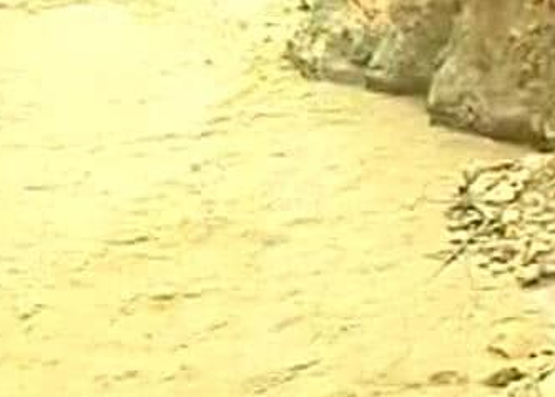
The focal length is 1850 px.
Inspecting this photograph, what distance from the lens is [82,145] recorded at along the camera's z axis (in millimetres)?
21092

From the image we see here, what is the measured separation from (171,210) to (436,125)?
4239 millimetres

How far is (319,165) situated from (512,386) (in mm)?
6994

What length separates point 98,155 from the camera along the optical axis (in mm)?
20571

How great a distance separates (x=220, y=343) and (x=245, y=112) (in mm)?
8779

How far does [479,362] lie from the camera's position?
13.7 meters

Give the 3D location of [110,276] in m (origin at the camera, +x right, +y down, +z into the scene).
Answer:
(-1.45, 0.68, 16.01)

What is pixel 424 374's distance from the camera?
13.5m

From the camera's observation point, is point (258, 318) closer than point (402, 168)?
Yes

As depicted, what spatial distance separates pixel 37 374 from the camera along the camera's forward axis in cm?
1362

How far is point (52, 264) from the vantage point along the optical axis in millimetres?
16347

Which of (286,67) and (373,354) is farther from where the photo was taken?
(286,67)

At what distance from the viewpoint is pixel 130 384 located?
13423mm

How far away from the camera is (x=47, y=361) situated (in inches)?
548

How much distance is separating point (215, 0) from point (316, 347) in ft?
63.4

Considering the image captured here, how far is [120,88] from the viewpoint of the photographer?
24.5 metres

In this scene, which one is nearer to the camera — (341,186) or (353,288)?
(353,288)

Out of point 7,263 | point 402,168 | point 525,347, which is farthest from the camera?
point 402,168

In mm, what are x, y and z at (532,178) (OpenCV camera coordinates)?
(2448, -193, 17814)

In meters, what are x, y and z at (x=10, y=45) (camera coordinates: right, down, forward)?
(-4.11, -2.35, 28.28)

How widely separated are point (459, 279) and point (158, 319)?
2.62m

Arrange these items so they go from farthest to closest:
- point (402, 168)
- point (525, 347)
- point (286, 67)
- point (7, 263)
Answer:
point (286, 67)
point (402, 168)
point (7, 263)
point (525, 347)

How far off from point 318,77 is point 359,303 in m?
9.62
